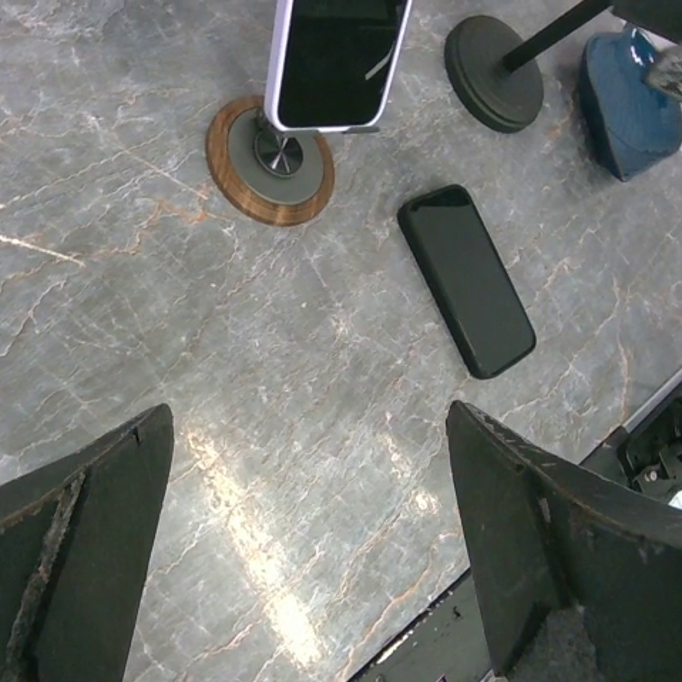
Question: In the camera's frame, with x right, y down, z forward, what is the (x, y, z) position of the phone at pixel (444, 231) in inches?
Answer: 4.0, -3.4, 17.1

